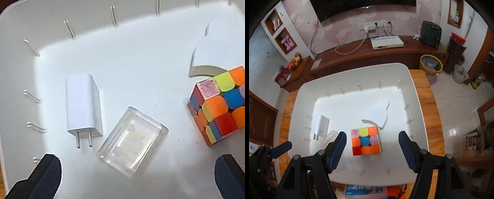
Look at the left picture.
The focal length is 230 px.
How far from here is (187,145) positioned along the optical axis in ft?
0.755

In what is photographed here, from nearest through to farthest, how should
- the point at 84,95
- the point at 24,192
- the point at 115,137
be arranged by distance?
the point at 24,192 → the point at 84,95 → the point at 115,137

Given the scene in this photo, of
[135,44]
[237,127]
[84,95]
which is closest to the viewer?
[237,127]

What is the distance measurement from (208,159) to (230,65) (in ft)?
0.346

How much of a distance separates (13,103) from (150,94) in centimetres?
14.5

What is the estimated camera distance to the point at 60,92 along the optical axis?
0.265 metres

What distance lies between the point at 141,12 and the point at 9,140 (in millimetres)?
215

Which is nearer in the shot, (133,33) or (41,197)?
(41,197)

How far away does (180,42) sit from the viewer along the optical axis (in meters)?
0.271

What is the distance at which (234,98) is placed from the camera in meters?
0.186

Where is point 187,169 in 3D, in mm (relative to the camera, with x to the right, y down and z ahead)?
(66, 72, 221)

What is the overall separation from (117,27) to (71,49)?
66 millimetres

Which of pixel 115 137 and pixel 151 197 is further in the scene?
pixel 115 137

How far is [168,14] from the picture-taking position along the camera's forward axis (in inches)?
11.29

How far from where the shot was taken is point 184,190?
0.214 meters

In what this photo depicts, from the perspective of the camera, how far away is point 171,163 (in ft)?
0.739

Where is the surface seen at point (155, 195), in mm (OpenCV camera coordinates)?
(33, 97, 216)

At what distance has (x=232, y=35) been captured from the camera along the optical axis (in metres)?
0.267

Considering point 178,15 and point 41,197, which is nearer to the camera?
point 41,197

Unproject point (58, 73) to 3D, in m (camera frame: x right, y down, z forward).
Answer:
(-0.078, -0.032, 0.274)

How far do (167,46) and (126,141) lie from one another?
0.125 meters

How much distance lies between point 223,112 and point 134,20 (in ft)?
0.559

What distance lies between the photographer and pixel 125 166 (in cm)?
22.9
